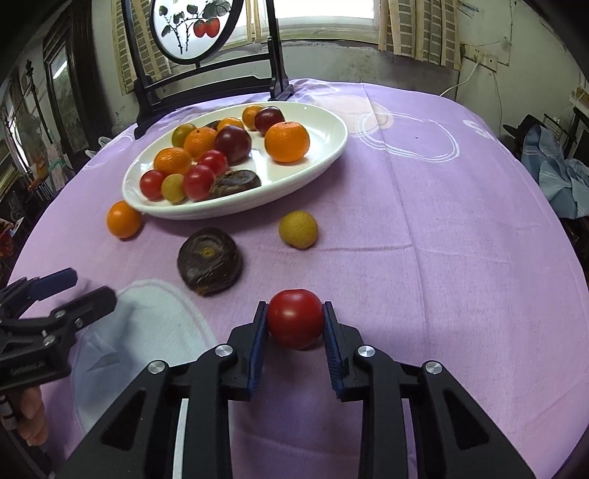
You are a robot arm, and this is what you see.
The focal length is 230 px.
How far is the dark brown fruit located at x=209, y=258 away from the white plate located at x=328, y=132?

19.2cm

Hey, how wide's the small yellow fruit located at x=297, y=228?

2.7cm

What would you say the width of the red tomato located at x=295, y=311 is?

2.8cm

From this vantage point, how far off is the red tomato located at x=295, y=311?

10.4cm

